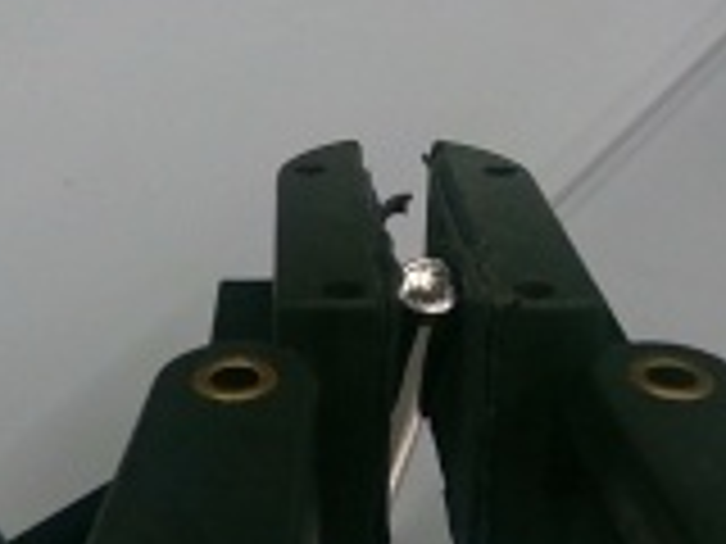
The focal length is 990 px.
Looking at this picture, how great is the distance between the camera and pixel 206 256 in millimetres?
161

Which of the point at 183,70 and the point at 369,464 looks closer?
the point at 369,464

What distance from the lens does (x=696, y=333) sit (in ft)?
0.524

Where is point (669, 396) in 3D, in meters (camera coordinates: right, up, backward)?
(0.023, -0.009, -0.074)

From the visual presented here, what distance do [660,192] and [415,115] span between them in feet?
0.150

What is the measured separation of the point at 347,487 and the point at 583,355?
0.023 meters

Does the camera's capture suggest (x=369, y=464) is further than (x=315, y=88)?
No

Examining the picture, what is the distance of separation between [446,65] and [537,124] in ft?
0.071

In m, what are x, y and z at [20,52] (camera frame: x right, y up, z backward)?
(-0.065, 0.042, -0.184)

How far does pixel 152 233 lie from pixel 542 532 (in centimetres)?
9.6

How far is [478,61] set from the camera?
191 millimetres

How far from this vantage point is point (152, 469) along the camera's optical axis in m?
0.065

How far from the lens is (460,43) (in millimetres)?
193

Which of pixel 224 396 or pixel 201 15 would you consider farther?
pixel 201 15

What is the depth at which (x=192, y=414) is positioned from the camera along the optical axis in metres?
0.071

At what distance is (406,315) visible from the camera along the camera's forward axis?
0.092m

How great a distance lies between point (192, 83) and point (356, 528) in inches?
4.56

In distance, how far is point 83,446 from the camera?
0.142 metres

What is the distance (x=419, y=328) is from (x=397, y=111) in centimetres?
9.6

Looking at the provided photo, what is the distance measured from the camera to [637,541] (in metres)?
0.067

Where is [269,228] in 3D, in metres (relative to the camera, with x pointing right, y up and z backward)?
(-0.016, 0.007, -0.166)
